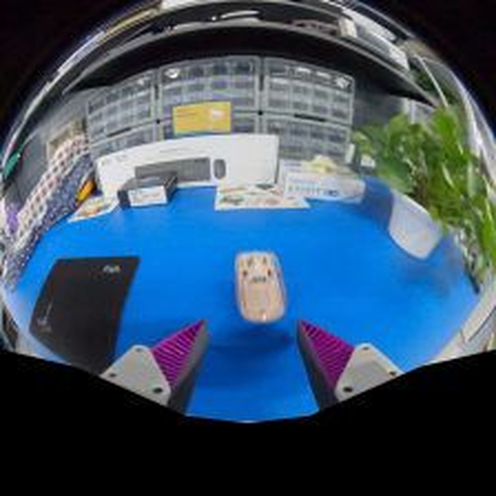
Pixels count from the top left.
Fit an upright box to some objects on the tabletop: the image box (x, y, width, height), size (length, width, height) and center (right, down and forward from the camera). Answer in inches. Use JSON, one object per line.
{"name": "beige computer mouse", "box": [235, 252, 53, 71], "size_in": [4.0, 2.4, 0.7], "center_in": [0.6, 1.8, 9.4]}

